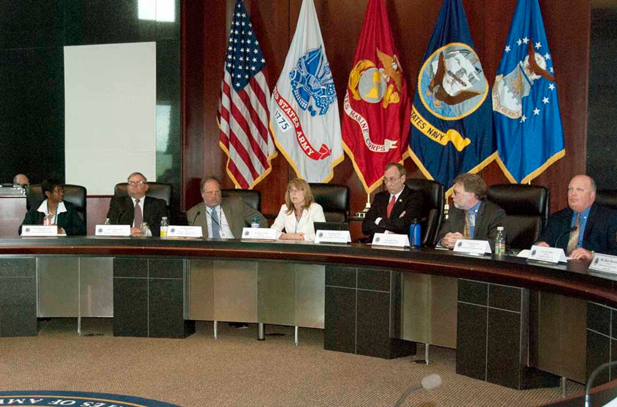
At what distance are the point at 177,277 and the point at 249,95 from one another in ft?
8.88

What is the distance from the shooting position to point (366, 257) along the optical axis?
14.4ft

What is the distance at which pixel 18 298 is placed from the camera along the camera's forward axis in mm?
4930

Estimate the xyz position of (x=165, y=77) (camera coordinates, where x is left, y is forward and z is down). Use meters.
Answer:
(1.46, 7.27, -1.28)

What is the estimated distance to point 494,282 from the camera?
150 inches

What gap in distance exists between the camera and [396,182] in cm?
512

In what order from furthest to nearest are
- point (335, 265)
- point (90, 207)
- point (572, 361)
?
1. point (90, 207)
2. point (335, 265)
3. point (572, 361)

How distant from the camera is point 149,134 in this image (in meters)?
7.34

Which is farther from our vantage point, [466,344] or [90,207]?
[90,207]

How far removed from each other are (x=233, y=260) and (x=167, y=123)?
2806 millimetres

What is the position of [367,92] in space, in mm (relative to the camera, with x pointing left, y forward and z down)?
(-544, 6590, -1030)

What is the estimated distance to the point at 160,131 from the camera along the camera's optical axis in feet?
23.8

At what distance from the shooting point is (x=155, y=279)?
4922 millimetres

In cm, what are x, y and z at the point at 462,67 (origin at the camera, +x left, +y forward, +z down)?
(-135, 624, -119)

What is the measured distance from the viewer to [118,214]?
5703 mm

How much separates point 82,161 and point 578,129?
16.1 feet

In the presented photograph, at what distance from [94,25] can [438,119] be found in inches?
148

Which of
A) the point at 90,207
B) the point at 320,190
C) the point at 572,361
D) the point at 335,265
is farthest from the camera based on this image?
the point at 90,207

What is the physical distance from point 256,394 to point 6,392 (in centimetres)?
125

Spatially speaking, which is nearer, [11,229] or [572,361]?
[572,361]

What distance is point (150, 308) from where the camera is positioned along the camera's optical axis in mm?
4930

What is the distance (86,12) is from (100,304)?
3.74 meters

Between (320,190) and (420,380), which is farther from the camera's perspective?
(320,190)
